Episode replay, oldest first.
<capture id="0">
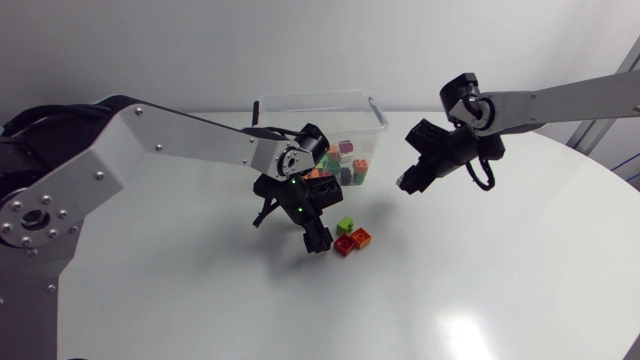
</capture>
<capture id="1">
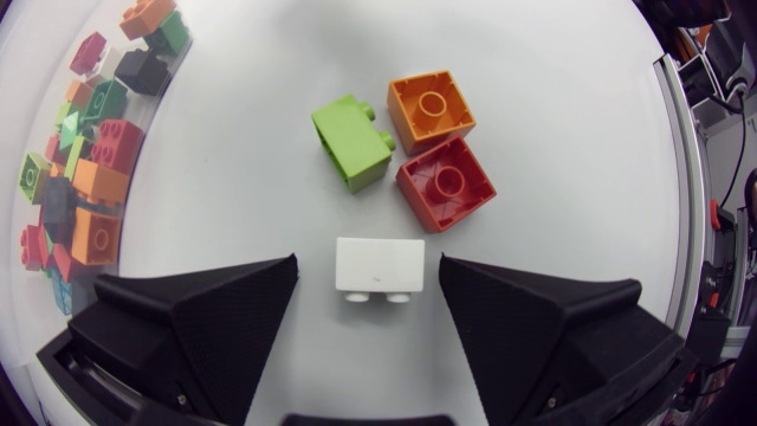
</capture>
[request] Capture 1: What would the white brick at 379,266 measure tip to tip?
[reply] Around 3.1cm, longest side.
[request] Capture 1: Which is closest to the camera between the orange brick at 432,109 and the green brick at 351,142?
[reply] The nearer one is the green brick.
